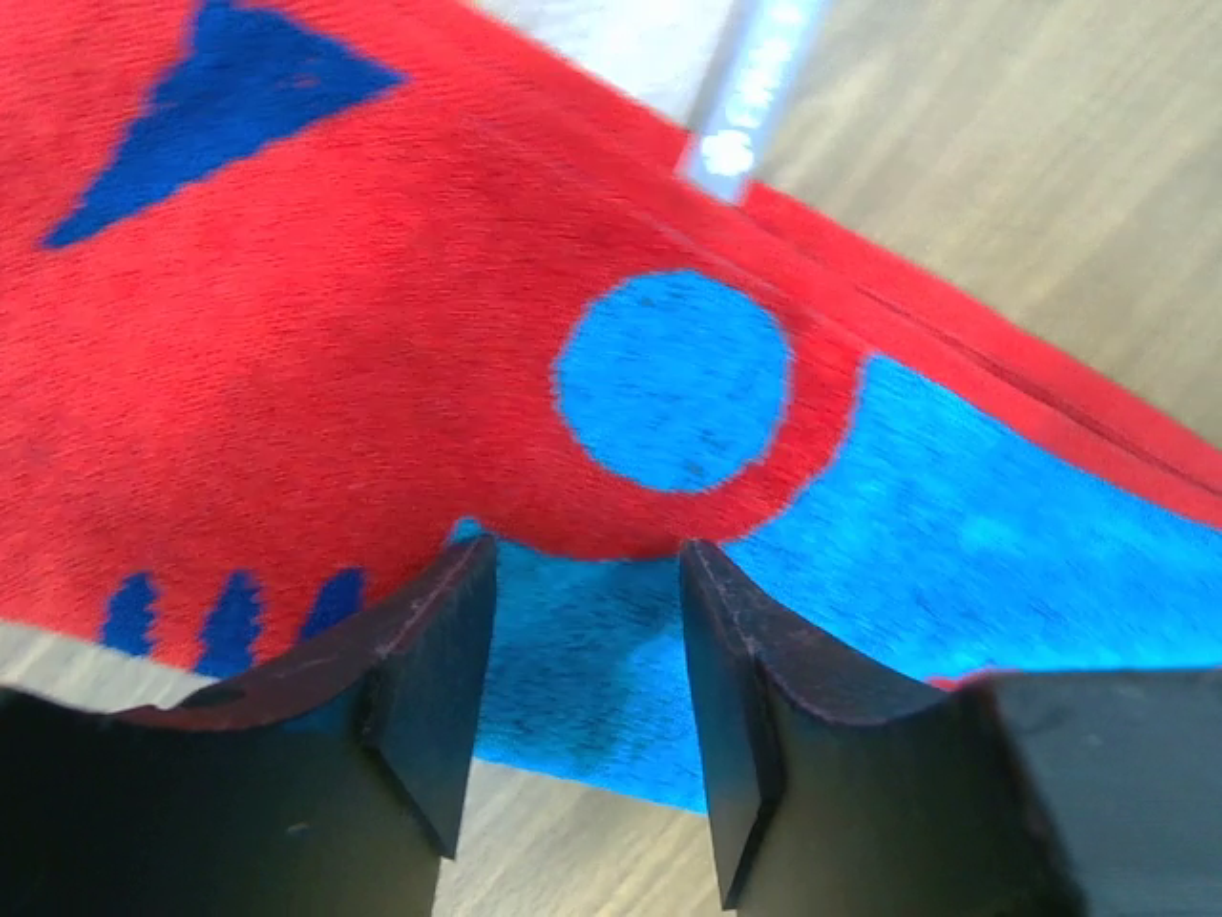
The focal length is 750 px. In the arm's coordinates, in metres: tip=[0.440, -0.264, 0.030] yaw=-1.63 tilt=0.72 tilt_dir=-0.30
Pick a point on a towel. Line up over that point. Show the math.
Towel: pixel (367, 287)
Spot straight below the gripper: (582, 542)
Gap right in the image ≈ -0.039 m
Gap up in the image ≈ 0.051 m
Image right, in the arm's axes = (cos(yaw), sin(yaw)) = (cos(-1.63), sin(-1.63)) = (-0.059, -0.998)
Image up, in the arm's axes = (-sin(yaw), cos(yaw)) = (0.998, -0.059)
Move = gap right × image right + gap up × image up = -0.039 × (-0.059, -0.998) + 0.051 × (0.998, -0.059) = (0.053, 0.036) m
Goal = tip + move = (0.440, -0.264) + (0.053, 0.036) = (0.493, -0.228) m
Distance to move = √(0.053² + 0.036²) = 0.064 m
Lined up to begin with (within 0.02 m)? 0.064 ≥ 0.02, so no
